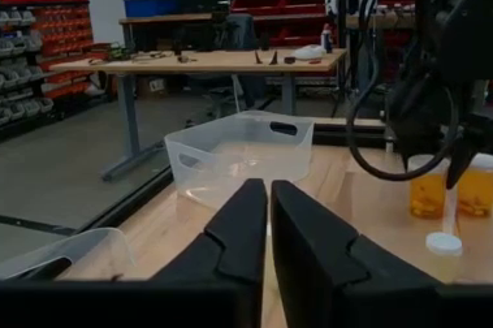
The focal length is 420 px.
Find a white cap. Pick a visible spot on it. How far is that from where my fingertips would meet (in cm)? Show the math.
Where the fingertips would meet: pixel (275, 204), depth ≈ 11.0 cm
White cap: pixel (442, 242), depth ≈ 34.4 cm
Forward = object depth − fingertip depth = 34.4 − 11.0 = 23.4 cm
Right of the fingertips ≈ 16.0 cm
Down from the fingertips ≈ 7.3 cm
Straight-line distance = √(forward² + right² + down²) = √(23.4² + 16.0² + 7.3²) = 29.3 cm
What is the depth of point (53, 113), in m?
4.703
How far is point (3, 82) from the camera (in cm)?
412.9
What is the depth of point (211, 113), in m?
4.317
